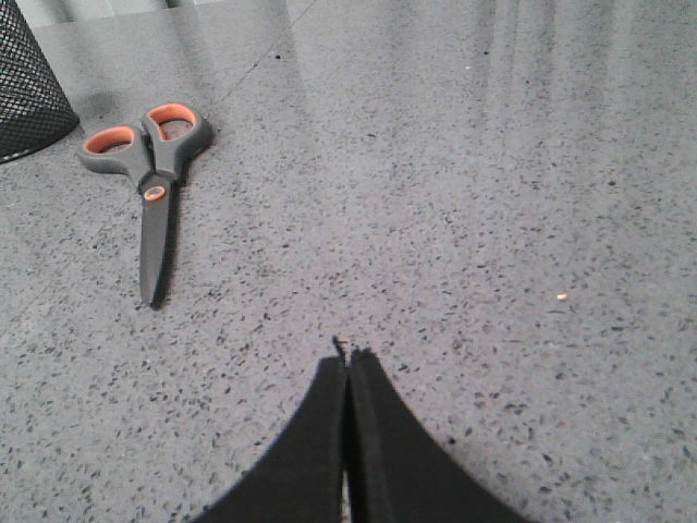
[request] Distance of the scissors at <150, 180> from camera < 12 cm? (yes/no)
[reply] no
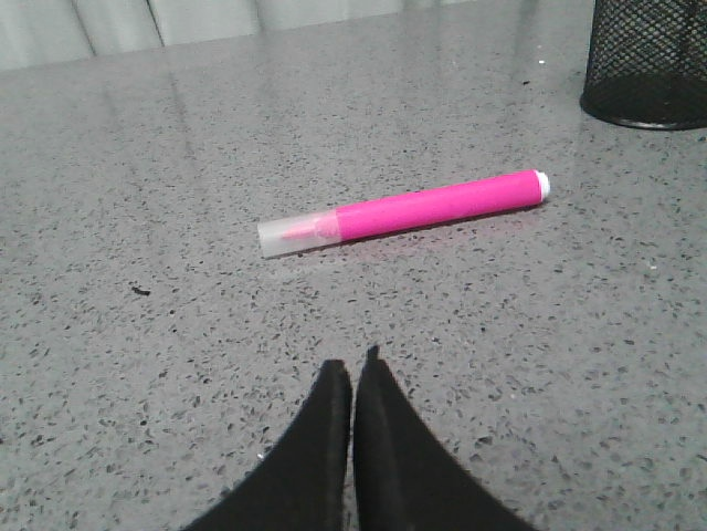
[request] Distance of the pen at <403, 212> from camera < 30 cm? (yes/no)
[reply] yes
